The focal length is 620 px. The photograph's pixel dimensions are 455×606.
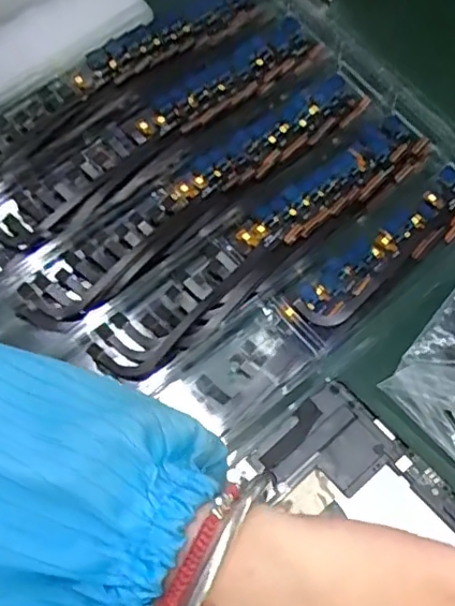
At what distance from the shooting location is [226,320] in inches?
11.98

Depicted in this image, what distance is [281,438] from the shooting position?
0.853 ft

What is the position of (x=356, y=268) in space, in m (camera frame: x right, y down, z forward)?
(0.066, -0.015, 0.321)

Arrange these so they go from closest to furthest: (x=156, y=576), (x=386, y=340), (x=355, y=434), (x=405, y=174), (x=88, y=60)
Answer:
(x=156, y=576) < (x=355, y=434) < (x=386, y=340) < (x=405, y=174) < (x=88, y=60)

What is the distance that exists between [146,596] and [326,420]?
130mm

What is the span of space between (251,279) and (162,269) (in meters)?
0.042

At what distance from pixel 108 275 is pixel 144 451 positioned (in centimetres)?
16.4

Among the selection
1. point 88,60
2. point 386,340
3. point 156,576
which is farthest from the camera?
point 88,60

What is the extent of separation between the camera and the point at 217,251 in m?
0.321

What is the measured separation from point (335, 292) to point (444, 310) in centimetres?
5.5

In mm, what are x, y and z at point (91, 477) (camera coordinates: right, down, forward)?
(-34, 45, 157)

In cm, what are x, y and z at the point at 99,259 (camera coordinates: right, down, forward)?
(-6.0, -1.7, 32.4)

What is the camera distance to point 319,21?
38.0cm

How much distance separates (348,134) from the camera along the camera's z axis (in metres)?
0.345

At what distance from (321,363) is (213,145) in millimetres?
126

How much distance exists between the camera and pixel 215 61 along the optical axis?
0.366 m

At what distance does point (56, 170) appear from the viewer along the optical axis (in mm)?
345

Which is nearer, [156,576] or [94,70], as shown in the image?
[156,576]

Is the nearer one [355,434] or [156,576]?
[156,576]

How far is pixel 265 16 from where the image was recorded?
37.8cm

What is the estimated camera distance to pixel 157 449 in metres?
0.165

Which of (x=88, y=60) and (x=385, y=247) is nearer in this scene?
(x=385, y=247)

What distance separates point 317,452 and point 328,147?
16.3 centimetres
